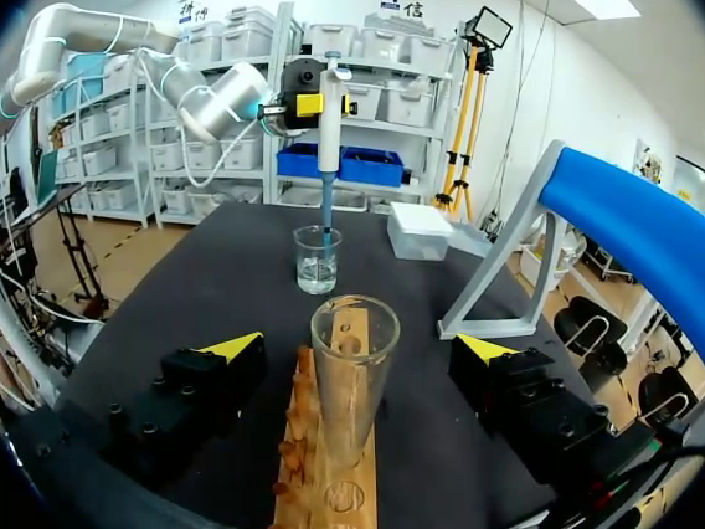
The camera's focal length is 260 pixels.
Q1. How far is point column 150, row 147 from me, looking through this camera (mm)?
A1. 1504 mm

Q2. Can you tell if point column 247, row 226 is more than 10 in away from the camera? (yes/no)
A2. yes

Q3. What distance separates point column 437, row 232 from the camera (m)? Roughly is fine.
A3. 0.46 m

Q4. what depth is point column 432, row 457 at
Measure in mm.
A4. 189 mm

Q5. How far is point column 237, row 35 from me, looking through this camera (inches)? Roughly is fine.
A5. 44 in

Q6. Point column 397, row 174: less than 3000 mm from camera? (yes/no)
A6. yes

